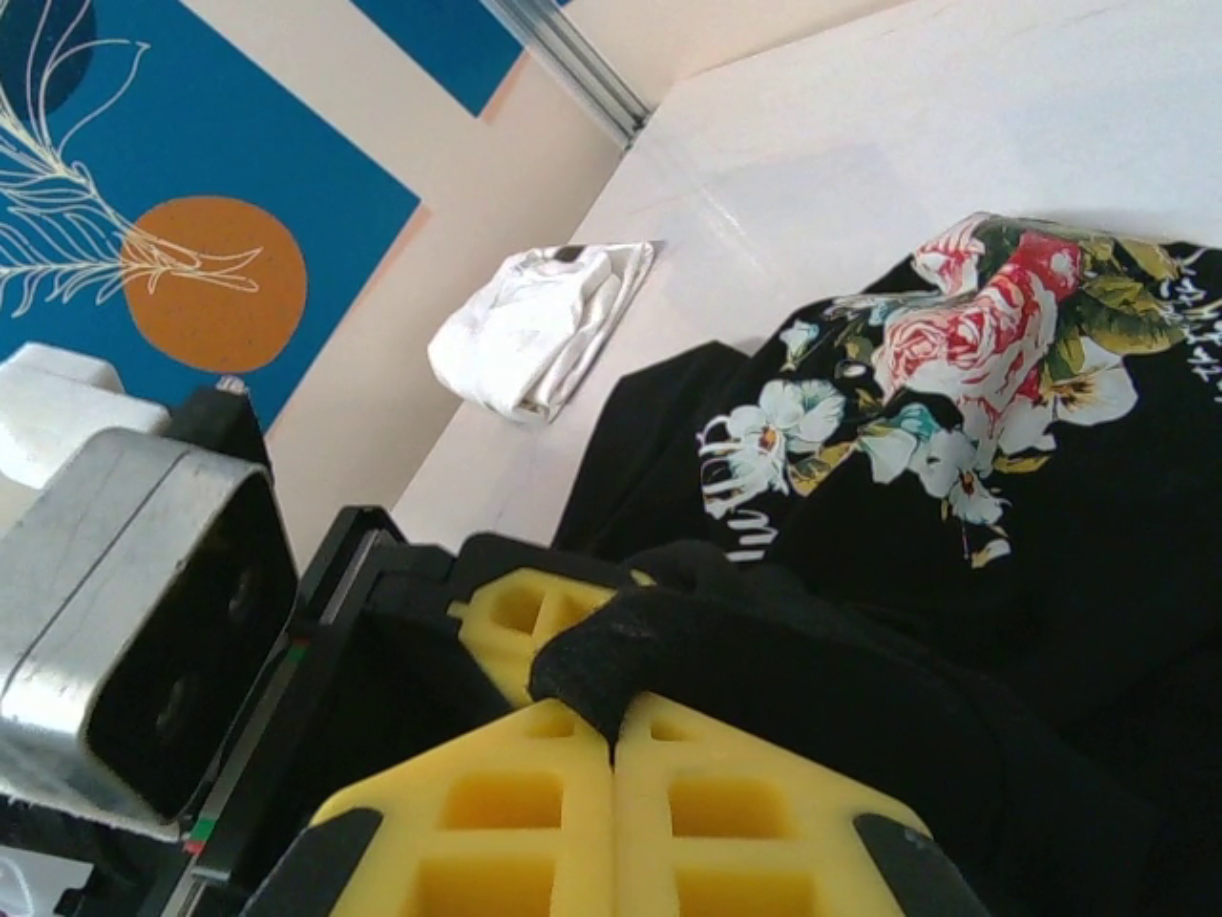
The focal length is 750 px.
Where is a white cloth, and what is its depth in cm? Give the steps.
Position in the image: (516, 352)
Opposite edges: (479, 401), (582, 247)
Span in the image = sqrt((582 - 479)^2 + (401 - 247)^2) = 185 px
Actual span: about 16.7 cm
Depth = focal length * actual span / span in the image = 750 * 16.7 / 185 = 67.7 cm
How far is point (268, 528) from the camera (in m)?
0.118
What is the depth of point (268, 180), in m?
0.698
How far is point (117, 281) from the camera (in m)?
0.649
